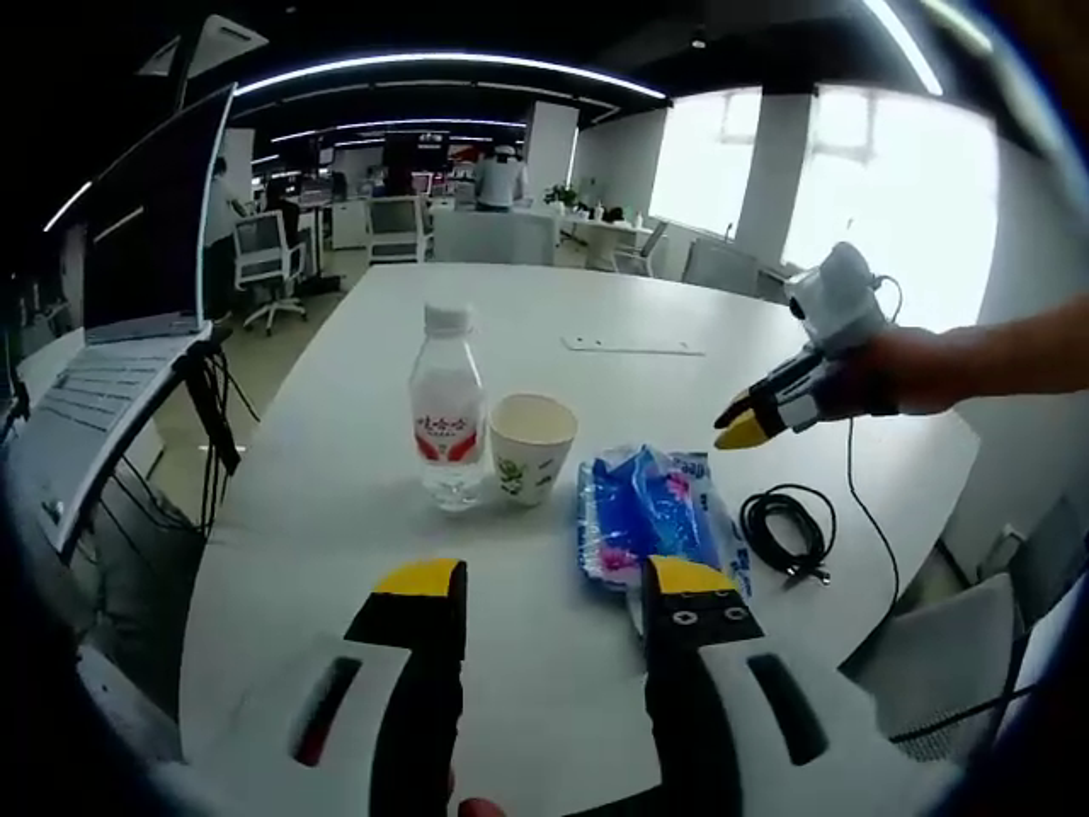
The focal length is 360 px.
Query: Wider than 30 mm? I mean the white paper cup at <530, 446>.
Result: yes
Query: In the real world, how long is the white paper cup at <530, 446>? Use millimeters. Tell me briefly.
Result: Looks like 99 mm.
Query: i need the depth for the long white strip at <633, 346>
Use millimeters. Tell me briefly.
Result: Close to 646 mm.
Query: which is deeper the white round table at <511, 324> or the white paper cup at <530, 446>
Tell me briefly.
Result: the white round table
